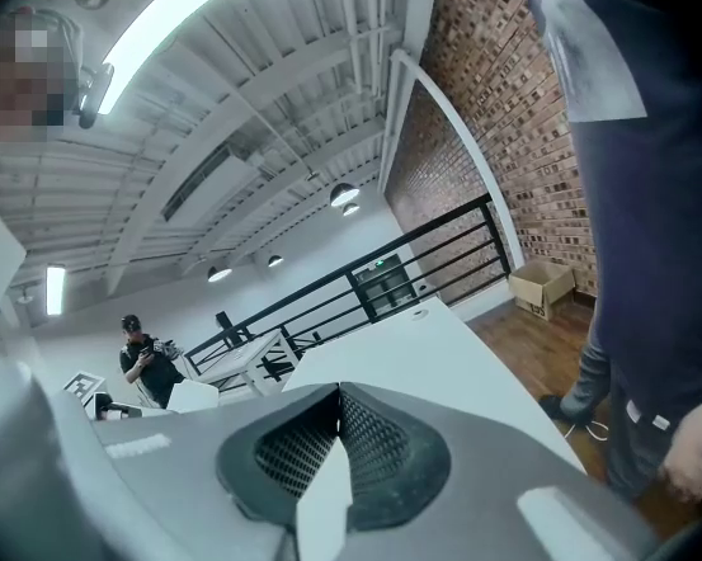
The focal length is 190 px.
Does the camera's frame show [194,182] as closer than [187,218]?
Yes

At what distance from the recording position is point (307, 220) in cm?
445.6

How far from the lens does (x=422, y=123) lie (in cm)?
170.8

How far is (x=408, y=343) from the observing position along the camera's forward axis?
0.487m

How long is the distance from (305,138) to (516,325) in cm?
306.4

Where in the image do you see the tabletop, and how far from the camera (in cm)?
[447,345], 39.1 cm

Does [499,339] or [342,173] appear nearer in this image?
[499,339]

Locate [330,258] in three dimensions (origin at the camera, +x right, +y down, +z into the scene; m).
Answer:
(-0.483, -0.534, 4.550)

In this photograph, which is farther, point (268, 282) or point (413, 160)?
point (268, 282)

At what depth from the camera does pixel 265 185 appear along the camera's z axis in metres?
2.736

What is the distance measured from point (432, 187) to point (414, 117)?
0.916m

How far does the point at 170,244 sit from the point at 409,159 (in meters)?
3.978

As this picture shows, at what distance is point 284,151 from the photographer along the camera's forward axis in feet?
7.521

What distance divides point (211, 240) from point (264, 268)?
1.675 metres

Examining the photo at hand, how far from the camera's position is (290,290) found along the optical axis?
4.535 metres

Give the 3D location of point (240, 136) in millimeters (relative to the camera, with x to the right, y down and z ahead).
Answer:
(-1158, -1559, 1621)

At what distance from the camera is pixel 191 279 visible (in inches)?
126.09

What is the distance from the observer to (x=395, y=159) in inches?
118.53
